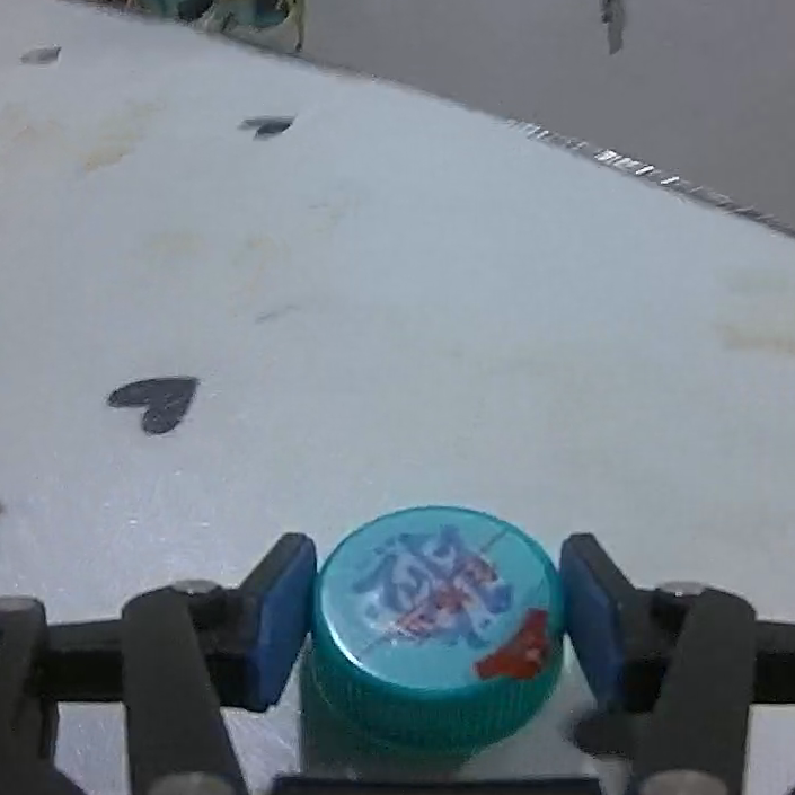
Is the breadth of the teal bottle cap smaller than 3.5 in?

Yes

camera to the teal bottle cap distance pls
Measure in inches.

Approximately 5 in

